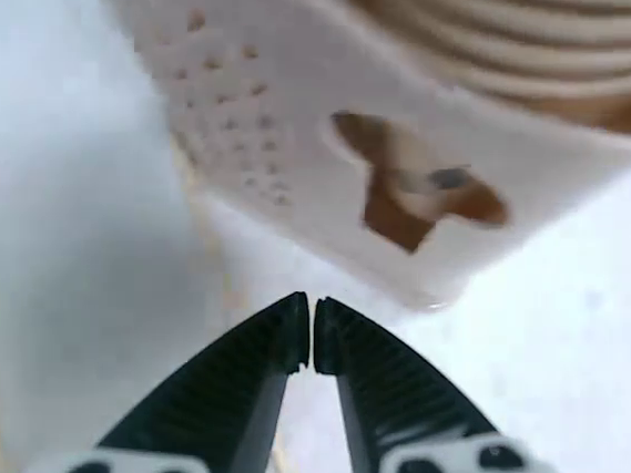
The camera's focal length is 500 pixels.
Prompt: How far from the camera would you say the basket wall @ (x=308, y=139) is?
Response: About 13.7cm.

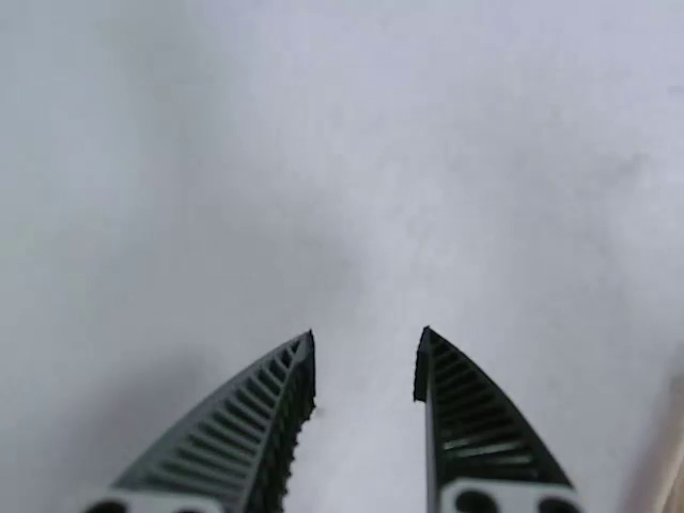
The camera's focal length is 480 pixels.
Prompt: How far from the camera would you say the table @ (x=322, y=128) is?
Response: About 16.4cm.

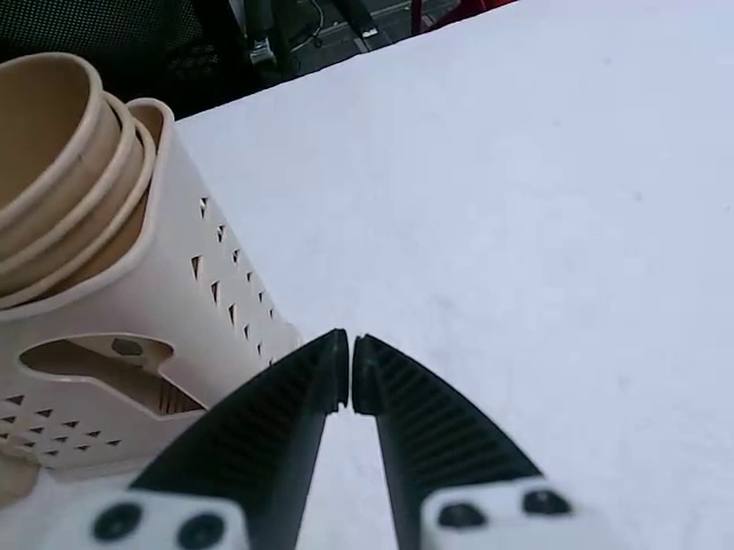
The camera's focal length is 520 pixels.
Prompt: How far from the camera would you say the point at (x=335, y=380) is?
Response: About 12.7cm.

